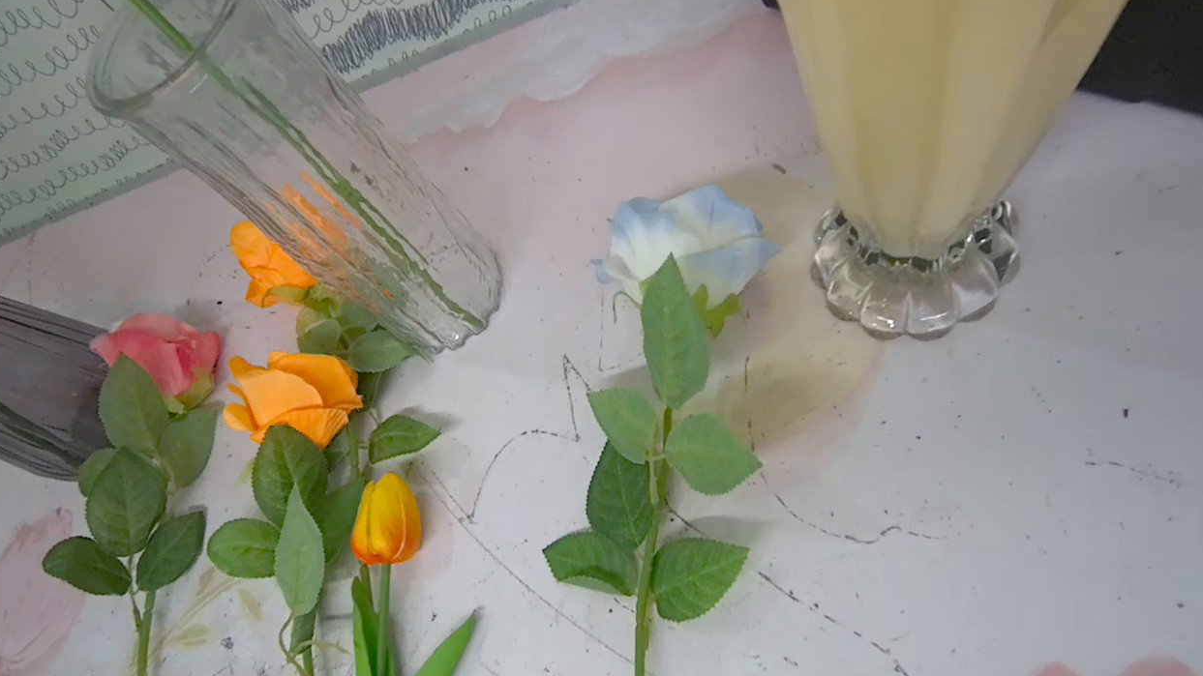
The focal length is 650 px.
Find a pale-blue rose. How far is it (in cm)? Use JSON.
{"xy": [687, 240], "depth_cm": 29.2}
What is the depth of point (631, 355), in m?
0.358
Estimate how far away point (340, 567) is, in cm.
37.7
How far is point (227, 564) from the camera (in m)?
0.363
